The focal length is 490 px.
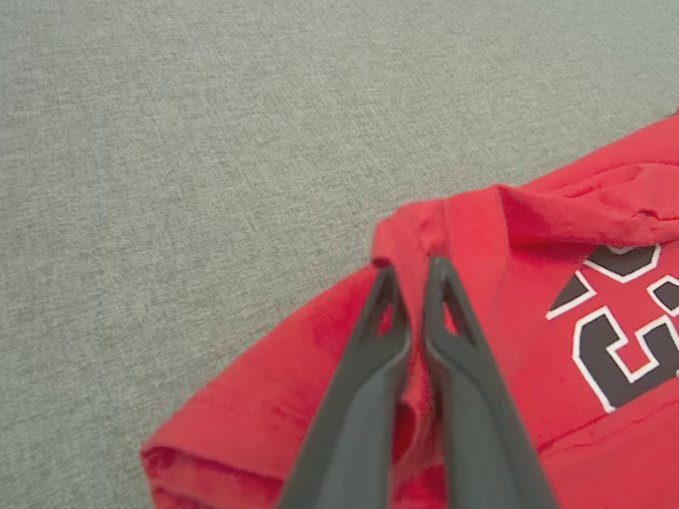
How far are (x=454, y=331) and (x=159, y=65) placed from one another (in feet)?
0.65

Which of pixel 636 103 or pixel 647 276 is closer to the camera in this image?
pixel 647 276

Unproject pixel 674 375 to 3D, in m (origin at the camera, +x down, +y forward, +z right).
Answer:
(0.050, 0.184, 0.136)

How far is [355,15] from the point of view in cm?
27.5

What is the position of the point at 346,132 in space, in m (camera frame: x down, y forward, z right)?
(-0.055, 0.220, 0.003)

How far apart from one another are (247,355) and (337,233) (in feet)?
0.21

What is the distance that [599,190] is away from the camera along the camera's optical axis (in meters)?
0.20

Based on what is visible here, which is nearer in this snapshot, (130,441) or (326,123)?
(130,441)

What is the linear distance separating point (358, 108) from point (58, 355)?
154 mm

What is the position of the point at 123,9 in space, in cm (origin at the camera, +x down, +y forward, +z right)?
(-11.9, 24.5, -10.4)

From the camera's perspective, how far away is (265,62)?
237 mm

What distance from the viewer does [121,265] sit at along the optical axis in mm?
171

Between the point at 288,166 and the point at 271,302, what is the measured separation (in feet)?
0.20

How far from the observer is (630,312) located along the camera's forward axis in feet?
0.63

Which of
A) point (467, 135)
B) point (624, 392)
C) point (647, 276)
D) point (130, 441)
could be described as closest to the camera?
point (130, 441)

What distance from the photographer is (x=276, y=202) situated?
194 mm

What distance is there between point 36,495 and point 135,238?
0.265 ft

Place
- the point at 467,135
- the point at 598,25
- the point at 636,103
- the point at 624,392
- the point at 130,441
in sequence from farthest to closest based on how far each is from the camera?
the point at 598,25 → the point at 636,103 → the point at 467,135 → the point at 624,392 → the point at 130,441

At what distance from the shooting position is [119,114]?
20.5 centimetres

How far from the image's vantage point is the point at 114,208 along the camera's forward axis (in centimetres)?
18.2

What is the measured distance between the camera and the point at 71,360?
15.4cm

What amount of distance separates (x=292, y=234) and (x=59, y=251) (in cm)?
7.6
